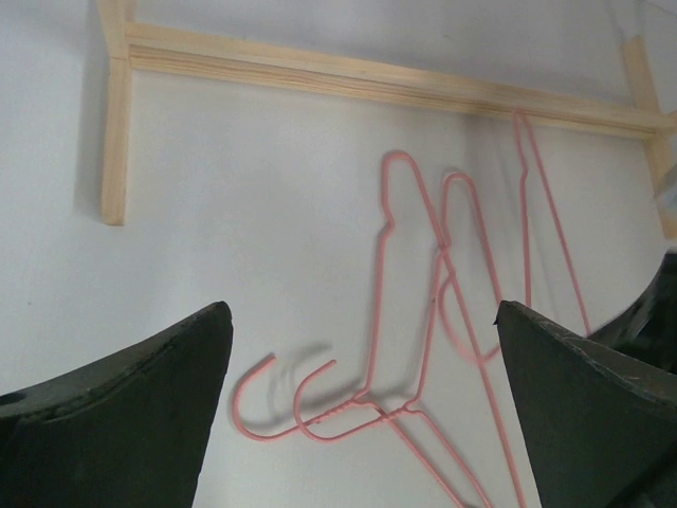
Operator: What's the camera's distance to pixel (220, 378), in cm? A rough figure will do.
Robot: 14 cm
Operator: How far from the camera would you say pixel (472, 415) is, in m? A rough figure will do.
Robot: 0.39 m
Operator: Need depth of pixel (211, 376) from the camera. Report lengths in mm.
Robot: 130 mm
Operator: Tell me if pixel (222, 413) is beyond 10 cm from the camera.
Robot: yes
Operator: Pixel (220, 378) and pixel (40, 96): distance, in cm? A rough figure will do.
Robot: 32 cm
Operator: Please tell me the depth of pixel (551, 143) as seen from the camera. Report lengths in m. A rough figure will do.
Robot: 0.50 m
